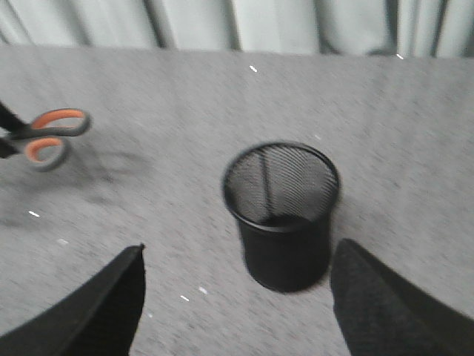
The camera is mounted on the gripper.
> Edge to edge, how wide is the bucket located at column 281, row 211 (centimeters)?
Probably around 7.6 cm.
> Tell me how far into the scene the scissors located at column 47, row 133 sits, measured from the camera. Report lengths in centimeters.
It's 37.1 cm away.
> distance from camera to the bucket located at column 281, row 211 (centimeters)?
Approximately 34.9 cm.
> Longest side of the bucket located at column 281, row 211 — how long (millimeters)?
125 mm or so.
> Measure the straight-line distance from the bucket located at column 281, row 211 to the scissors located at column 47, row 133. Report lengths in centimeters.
That's roughly 24.9 cm.
